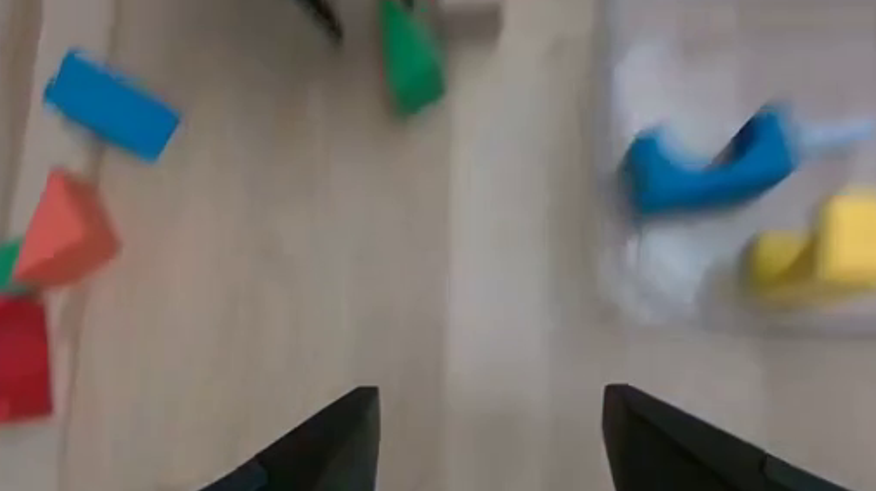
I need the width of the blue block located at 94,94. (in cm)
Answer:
3.4
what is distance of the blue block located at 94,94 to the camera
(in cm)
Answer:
28.1
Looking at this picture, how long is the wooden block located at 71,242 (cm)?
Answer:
5.3
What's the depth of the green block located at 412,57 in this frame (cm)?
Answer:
25.9
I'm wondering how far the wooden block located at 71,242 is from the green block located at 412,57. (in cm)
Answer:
17.9
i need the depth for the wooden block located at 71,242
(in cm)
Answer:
25.9
